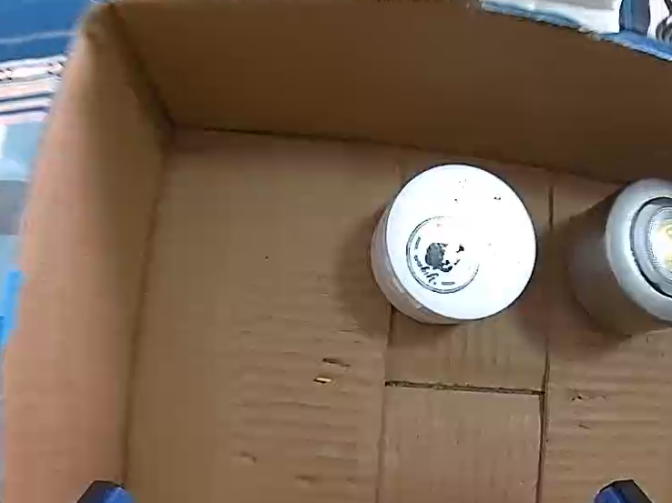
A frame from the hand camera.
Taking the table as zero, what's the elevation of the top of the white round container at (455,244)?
38 mm

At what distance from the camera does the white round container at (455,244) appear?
228 mm

